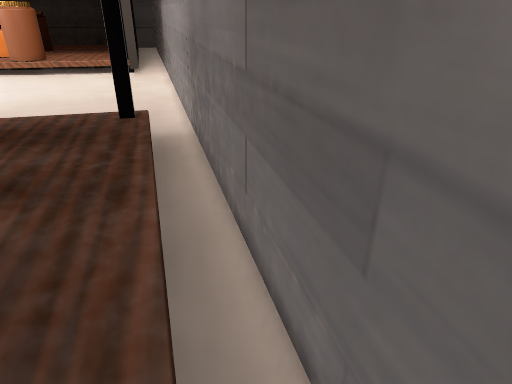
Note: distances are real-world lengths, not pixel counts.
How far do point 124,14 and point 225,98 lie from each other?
2143mm

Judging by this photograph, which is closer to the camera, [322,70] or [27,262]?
[322,70]

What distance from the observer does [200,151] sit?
3.860 feet

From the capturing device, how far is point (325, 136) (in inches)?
13.01

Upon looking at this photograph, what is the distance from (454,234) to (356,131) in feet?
0.371

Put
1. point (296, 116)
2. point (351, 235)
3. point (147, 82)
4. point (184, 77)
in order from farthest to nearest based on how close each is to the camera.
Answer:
point (147, 82) > point (184, 77) > point (296, 116) > point (351, 235)

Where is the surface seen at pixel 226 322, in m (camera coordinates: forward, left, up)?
(0.533, 0.044, -0.195)

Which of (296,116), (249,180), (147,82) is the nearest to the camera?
(296,116)

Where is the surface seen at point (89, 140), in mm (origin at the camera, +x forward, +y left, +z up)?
(987, 460, 142)

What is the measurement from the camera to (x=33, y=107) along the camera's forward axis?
1669 mm

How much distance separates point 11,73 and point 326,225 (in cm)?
295.1

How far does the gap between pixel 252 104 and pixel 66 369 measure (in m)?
0.413

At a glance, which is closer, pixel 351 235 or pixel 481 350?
pixel 481 350

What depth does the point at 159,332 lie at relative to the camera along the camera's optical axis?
15.86 inches

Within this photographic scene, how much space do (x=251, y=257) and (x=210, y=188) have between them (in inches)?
12.26

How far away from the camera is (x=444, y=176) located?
199 mm

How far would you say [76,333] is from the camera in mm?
400

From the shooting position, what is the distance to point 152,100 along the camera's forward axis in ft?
6.000

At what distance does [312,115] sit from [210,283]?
1.214 ft

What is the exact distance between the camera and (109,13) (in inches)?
41.35

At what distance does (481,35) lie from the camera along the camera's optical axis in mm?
167

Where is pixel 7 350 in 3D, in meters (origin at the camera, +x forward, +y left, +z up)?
(0.379, 0.264, -0.168)
